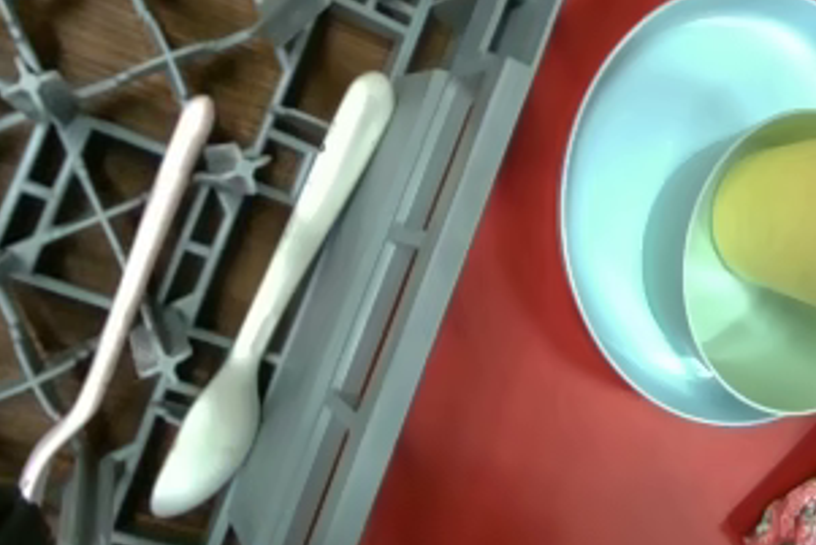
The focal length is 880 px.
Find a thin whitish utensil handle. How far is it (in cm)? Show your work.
Position in the image: (364, 117)
Opposite edges: (248, 361), (381, 76)
Apparent span = sqrt((381 - 248)^2 + (361 - 76)^2) = 315 px
True span: about 10.2 cm
Depth = focal length * true span / apparent span = 880 * 10.2 / 315 = 28.5 cm
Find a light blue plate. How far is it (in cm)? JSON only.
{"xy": [744, 52], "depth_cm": 38.0}
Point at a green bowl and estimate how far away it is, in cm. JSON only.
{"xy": [798, 356], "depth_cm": 37.1}
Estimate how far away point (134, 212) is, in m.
0.286
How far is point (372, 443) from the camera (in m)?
0.226
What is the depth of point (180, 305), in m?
0.285
